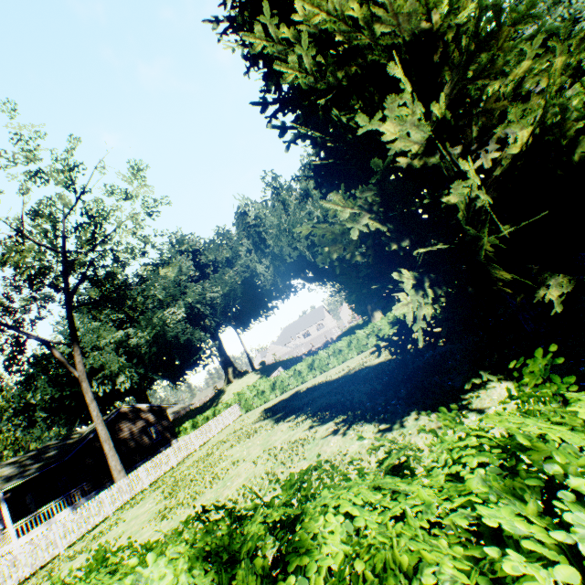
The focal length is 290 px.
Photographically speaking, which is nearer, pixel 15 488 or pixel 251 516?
pixel 251 516

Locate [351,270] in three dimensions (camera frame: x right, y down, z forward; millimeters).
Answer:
(8321, -3161, 41281)

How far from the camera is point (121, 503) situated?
1795 centimetres

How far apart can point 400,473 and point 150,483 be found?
22942 millimetres

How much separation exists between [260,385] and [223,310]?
24895 mm

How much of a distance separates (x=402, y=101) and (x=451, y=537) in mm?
6645

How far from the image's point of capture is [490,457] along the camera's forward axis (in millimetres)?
1510

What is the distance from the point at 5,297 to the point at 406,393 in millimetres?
25254

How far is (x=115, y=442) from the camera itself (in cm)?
2742

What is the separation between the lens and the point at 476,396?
666 centimetres

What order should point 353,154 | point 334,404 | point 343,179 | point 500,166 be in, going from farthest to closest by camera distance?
point 334,404 → point 343,179 → point 353,154 → point 500,166

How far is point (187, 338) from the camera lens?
137ft

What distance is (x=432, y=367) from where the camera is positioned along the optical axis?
34.7 ft

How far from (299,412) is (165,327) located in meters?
26.3

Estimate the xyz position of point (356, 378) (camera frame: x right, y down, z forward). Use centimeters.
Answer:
(356, 484, 1641)

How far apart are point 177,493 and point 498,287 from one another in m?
14.7

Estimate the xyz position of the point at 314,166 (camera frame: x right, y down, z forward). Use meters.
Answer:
(0.71, -3.97, 9.23)

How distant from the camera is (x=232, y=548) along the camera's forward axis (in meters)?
2.08

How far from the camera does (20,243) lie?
17.2m

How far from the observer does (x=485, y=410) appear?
5.95 m

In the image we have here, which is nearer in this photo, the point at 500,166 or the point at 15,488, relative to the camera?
the point at 500,166

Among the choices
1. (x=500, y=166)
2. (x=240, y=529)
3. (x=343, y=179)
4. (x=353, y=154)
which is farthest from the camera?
(x=343, y=179)

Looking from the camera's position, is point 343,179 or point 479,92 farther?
point 343,179
